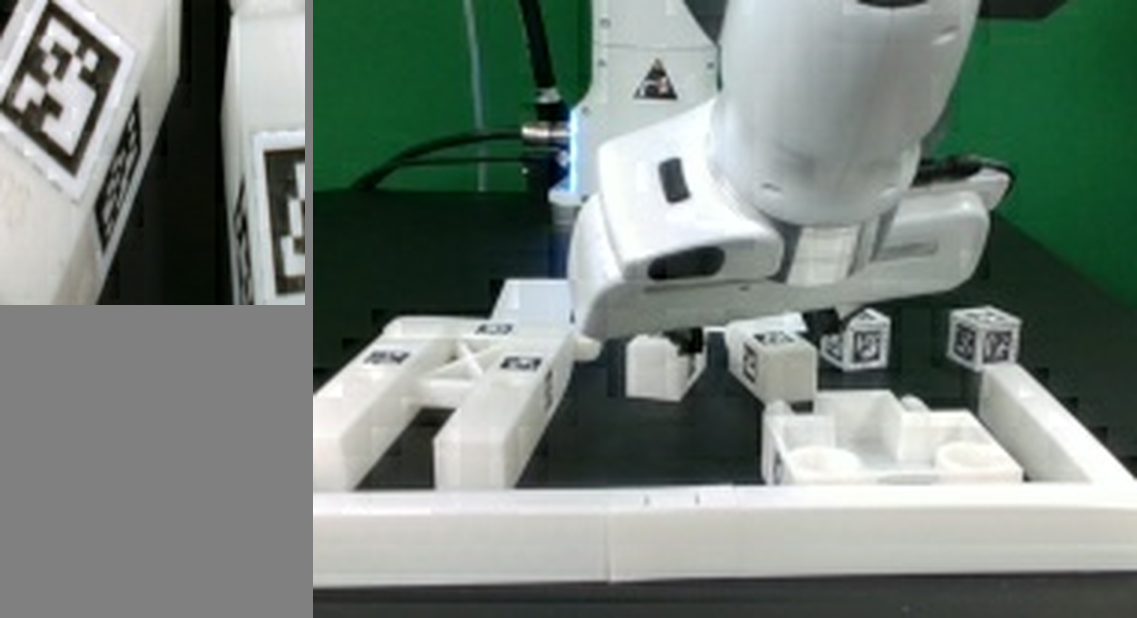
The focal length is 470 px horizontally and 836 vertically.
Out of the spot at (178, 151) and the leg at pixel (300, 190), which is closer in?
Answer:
The leg at pixel (300, 190)
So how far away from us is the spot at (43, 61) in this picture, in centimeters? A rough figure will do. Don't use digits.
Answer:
Eleven centimetres
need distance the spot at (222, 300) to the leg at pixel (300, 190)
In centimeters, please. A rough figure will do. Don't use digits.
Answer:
Three centimetres
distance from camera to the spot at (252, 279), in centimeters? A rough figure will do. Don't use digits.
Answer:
Ten centimetres
